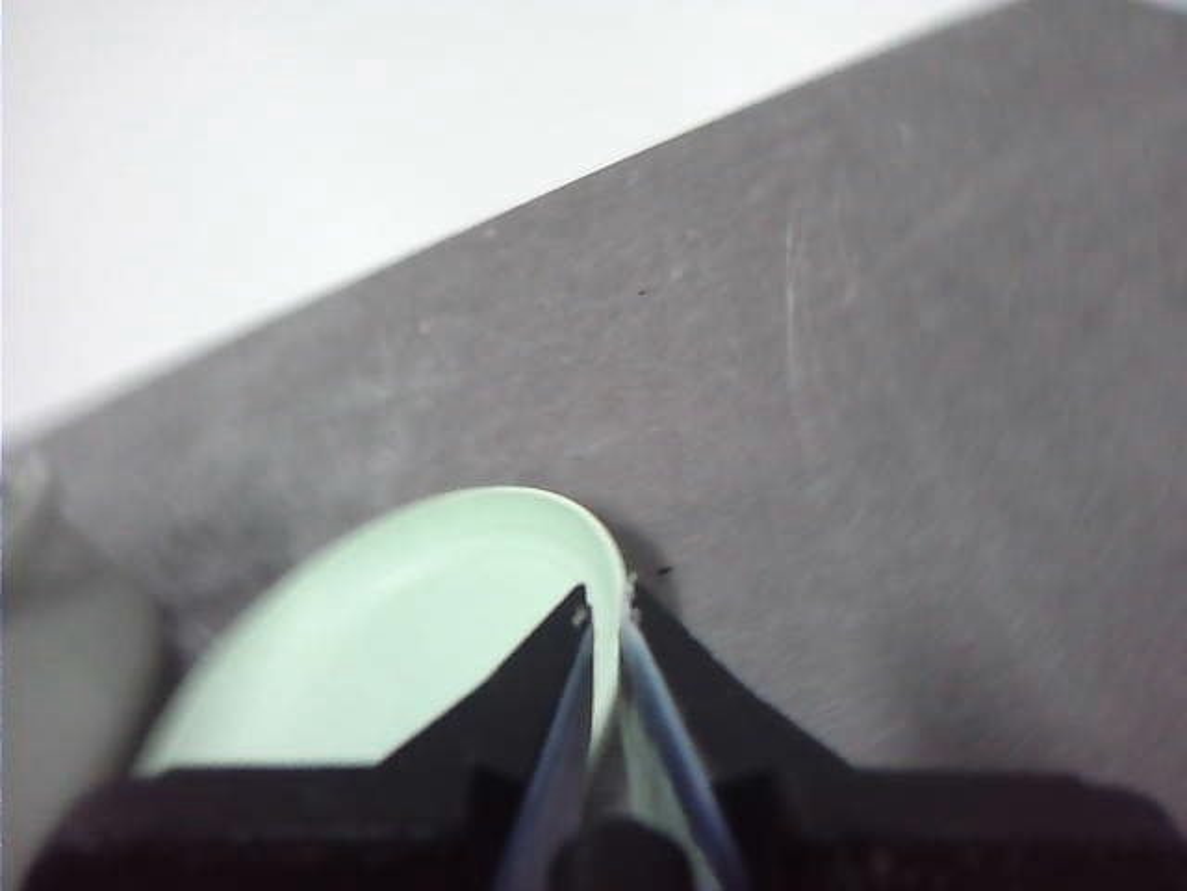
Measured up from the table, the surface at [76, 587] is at 3 in.
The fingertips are 5 in off the table.
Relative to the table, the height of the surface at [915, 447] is 0 in.
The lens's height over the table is 8 in.
